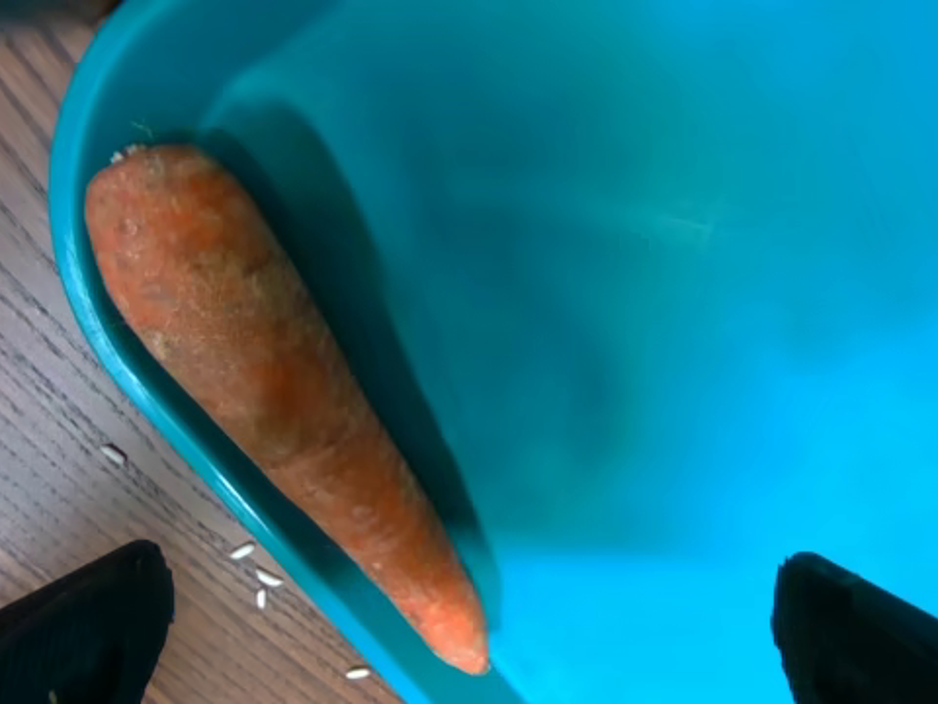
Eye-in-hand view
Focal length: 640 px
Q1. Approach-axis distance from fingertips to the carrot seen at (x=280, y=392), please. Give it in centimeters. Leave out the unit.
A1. 2.1

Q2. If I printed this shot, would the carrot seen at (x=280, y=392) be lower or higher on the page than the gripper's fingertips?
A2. higher

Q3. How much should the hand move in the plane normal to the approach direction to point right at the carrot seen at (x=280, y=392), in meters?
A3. left: 0.031 and up: 0.020

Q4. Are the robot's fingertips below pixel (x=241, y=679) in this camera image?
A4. no

